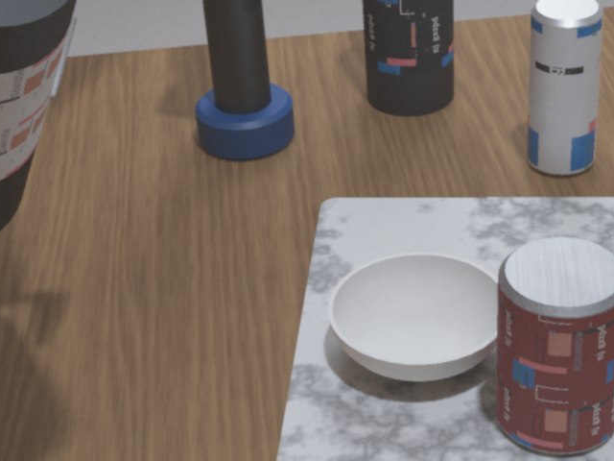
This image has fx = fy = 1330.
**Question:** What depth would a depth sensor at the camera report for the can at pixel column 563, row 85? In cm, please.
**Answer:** 98.0 centimeters.

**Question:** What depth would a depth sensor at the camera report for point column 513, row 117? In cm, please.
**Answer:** 111.0 centimeters.

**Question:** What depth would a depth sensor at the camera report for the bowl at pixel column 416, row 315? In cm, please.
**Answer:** 89.0 centimeters.

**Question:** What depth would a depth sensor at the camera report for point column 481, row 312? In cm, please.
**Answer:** 87.3 centimeters.

